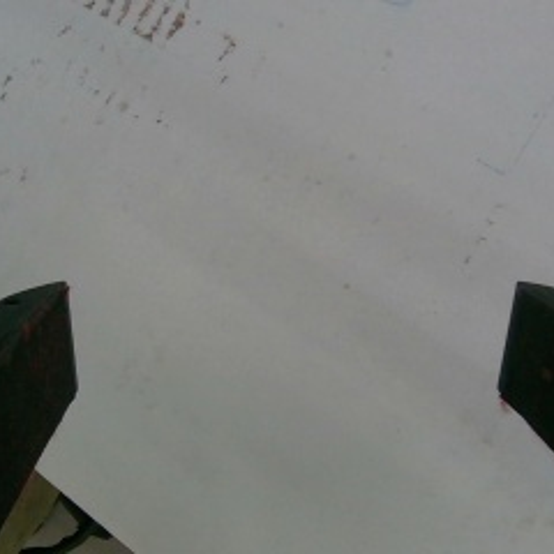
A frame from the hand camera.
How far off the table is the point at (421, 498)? roughly 0.0 centimeters
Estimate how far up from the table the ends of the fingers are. roughly 14.9 centimeters
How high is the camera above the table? roughly 26.1 centimeters
